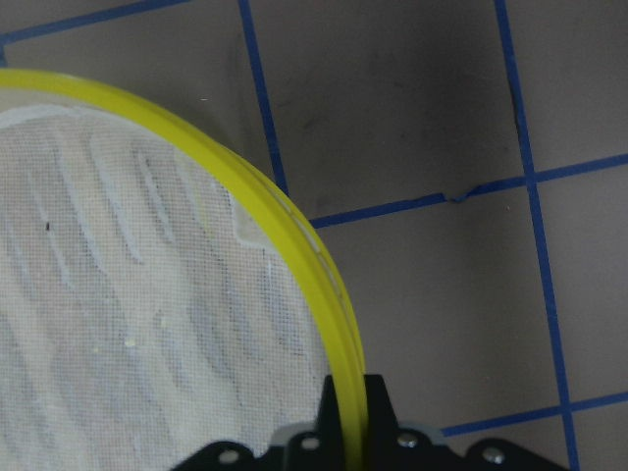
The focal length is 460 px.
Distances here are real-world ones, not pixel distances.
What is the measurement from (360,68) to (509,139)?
0.516ft

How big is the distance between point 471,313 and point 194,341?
0.35m

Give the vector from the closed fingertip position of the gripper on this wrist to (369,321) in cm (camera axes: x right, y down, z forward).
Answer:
(4.2, 2.8, 29.6)

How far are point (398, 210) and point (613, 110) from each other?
0.728 feet

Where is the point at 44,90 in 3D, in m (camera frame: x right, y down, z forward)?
(-0.073, -0.039, 0.123)

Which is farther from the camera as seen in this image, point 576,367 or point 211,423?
point 576,367

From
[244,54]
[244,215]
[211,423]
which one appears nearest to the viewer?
[244,215]

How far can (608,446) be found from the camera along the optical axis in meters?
0.47

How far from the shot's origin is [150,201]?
0.534ft

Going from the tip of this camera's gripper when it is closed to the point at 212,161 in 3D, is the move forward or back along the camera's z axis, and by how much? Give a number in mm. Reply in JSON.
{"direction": "back", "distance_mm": 67}

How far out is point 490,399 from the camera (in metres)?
0.46

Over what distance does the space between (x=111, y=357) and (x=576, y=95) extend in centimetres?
44.7

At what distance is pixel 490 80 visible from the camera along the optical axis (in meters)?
0.43

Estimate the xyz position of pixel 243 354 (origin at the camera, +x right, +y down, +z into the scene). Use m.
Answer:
(-0.025, 0.042, 0.161)

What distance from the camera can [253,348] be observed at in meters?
0.16

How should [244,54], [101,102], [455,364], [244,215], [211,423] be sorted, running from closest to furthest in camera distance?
[101,102], [244,215], [211,423], [244,54], [455,364]

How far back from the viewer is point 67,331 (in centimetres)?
18.6

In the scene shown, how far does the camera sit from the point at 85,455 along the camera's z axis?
18.5 cm

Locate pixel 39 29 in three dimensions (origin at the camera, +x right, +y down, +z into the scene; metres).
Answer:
(-0.264, -0.196, 0.432)

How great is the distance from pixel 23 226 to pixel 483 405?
44.1 centimetres

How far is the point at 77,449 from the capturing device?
18.6 centimetres

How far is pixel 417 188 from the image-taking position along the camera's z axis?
1.448 ft

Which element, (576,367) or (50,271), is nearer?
(50,271)

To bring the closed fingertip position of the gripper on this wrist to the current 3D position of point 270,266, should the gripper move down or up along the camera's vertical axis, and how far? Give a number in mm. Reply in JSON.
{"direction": "up", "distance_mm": 48}

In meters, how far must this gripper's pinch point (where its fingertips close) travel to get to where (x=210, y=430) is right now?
0.05

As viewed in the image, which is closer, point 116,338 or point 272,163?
point 116,338

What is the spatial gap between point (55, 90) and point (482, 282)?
41.2cm
